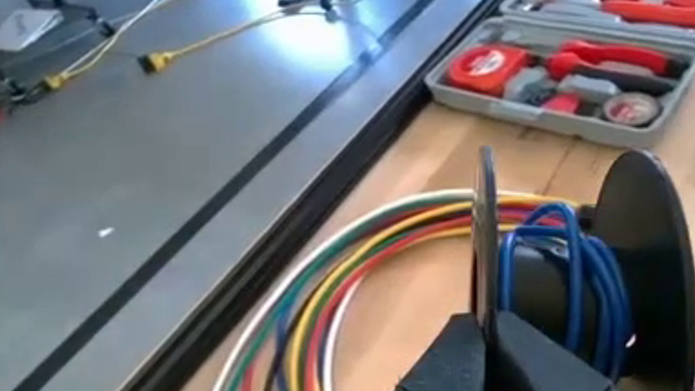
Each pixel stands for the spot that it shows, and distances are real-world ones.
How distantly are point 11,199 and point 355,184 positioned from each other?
2.233 m

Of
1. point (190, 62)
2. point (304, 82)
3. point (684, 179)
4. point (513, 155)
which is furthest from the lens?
point (190, 62)

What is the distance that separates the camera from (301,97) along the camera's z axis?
7.653 feet

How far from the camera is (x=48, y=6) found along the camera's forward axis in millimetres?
3480

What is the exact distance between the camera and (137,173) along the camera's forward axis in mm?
2239

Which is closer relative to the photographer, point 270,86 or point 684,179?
point 684,179

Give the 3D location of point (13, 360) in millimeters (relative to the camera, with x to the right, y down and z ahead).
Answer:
(-911, 460, 1696)

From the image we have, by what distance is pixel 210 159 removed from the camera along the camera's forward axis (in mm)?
2173

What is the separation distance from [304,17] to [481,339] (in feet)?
9.521

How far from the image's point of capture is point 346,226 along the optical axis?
45.4cm

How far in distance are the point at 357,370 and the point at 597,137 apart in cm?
25.2

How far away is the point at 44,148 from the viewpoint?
101.08 inches

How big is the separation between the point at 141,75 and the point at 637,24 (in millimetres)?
2609

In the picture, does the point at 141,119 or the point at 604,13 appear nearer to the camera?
the point at 604,13

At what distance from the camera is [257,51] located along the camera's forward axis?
2.706m

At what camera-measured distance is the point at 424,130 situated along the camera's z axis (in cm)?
51.7

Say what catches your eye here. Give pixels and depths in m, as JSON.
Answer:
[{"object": "small black spool", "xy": [563, 284], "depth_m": 0.120}]

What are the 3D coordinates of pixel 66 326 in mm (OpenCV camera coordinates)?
(-789, 375, 1741)
